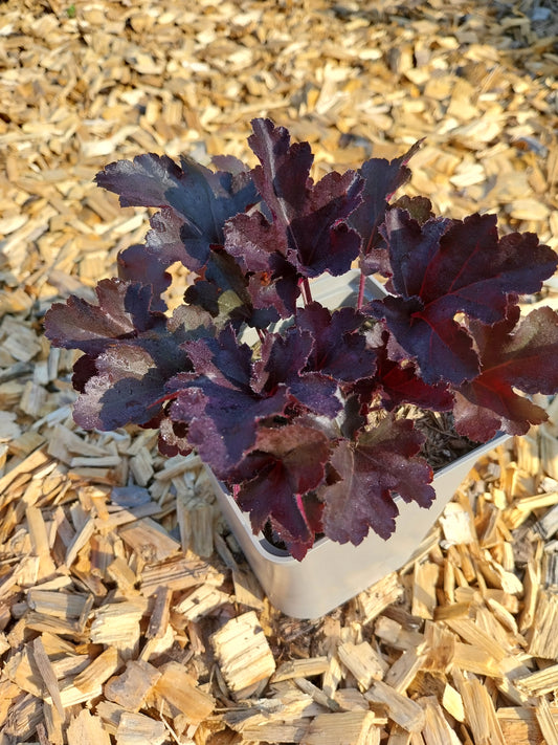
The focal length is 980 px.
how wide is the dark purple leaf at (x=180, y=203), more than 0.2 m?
Nope
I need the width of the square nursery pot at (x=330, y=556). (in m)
0.120
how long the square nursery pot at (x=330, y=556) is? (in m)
0.181
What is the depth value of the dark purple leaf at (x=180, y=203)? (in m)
0.458
